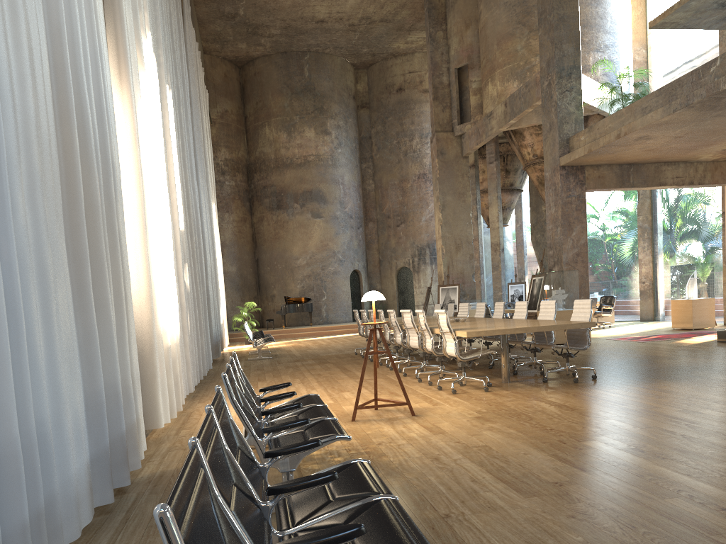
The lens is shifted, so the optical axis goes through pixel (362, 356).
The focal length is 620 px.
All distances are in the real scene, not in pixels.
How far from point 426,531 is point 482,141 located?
17.4m

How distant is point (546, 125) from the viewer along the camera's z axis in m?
14.0

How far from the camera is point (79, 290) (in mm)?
3567

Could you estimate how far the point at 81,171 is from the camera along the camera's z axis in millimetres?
3845

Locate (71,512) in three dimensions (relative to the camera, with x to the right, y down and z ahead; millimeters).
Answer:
(-1443, 774, 3082)

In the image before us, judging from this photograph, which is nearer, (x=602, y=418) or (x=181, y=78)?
(x=602, y=418)

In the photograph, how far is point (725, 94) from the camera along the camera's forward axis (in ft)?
30.0

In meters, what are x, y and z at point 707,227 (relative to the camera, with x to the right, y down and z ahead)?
(19.46, -7.31, 35.23)

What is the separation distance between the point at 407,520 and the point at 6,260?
185 cm

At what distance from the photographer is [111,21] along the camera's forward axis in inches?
227

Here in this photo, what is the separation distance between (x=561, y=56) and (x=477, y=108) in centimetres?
621

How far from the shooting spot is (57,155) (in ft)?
11.1

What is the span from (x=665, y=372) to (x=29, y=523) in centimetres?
770

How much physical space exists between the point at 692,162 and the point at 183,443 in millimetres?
13515

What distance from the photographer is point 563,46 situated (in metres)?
13.5

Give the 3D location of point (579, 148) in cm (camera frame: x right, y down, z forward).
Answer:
(445, -427, 1280)

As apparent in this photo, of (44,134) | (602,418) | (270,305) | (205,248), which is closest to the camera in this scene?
(44,134)

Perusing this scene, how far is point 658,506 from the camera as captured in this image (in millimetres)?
3294

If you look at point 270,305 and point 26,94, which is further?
point 270,305

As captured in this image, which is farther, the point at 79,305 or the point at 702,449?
the point at 702,449

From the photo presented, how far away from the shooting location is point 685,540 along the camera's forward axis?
9.32ft

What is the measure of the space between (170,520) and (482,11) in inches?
792

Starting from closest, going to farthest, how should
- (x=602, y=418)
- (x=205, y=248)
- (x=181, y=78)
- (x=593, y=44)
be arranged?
(x=602, y=418) < (x=181, y=78) < (x=205, y=248) < (x=593, y=44)
